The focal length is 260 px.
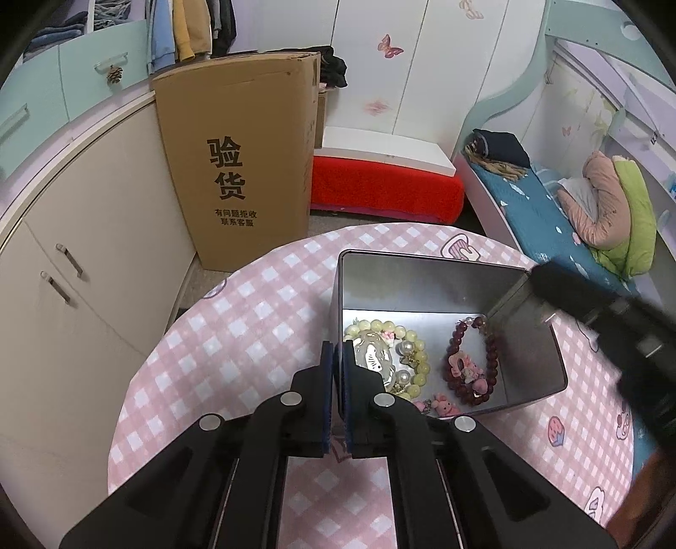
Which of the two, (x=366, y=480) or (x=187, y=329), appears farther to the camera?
(x=187, y=329)

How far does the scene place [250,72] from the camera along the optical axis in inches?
17.58

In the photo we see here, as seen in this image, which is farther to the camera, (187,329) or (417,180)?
(417,180)

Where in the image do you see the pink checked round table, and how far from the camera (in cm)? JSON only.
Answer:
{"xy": [254, 313], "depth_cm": 19.4}

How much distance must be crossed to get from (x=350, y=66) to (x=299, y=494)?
1.463m

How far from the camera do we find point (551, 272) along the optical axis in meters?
0.087

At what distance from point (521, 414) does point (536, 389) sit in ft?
0.124

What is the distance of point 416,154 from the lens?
1128mm

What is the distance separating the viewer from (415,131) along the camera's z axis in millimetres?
1243

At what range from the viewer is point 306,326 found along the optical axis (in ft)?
0.633

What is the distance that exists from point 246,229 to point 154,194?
0.366m

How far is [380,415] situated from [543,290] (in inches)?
3.59

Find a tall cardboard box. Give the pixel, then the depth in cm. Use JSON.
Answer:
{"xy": [241, 161], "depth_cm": 66.9}

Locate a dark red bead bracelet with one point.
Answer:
(465, 363)

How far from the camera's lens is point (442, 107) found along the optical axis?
109.8cm

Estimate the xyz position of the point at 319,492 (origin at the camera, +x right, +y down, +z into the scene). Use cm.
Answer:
(-1.3, 12.9, 12.3)

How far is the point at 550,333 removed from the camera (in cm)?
13.9

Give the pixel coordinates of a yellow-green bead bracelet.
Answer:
[397, 330]

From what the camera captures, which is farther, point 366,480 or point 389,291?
point 389,291

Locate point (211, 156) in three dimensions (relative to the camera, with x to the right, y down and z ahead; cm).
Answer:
(-38.0, -37.8, 64.3)

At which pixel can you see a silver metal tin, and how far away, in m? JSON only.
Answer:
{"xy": [431, 275], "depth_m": 0.172}

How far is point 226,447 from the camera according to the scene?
0.061 m
